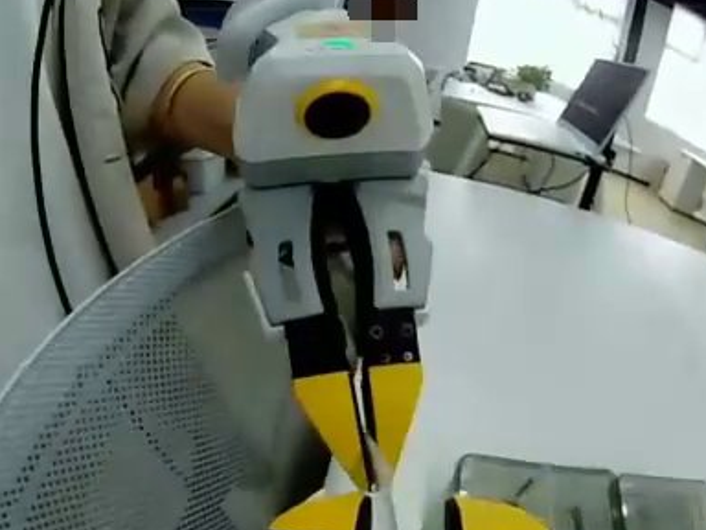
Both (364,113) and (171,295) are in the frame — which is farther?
(171,295)

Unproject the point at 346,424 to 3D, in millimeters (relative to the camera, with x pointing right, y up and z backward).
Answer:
(-3, -56, -130)

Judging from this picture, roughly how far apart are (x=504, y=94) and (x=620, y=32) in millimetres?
2385

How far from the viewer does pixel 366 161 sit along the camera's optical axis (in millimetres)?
152

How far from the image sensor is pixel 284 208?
160 millimetres

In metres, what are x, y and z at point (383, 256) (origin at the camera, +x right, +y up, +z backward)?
(0.012, 0.003, -0.156)

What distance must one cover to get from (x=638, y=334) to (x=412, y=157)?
0.418 meters

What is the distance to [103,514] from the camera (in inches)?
5.15

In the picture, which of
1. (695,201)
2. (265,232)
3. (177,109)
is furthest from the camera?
(695,201)

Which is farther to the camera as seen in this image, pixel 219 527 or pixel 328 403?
pixel 219 527

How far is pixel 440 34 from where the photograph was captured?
391.8cm

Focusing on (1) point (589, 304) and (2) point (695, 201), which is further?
(2) point (695, 201)

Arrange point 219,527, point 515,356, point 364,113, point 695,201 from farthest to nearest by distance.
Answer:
1. point 695,201
2. point 515,356
3. point 219,527
4. point 364,113

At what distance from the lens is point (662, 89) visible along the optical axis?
321.2 cm

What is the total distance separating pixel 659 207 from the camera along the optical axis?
3.252m

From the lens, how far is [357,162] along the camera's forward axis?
15.2 cm

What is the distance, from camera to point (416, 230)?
161 millimetres

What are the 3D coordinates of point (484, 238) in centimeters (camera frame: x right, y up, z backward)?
(18.8, 4.2, -54.0)

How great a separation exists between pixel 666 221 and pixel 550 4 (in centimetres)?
274.7

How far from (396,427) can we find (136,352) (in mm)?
139

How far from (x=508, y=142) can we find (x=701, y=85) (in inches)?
190.46

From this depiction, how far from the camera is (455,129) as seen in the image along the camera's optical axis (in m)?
2.503

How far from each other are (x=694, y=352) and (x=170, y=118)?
2.134ft
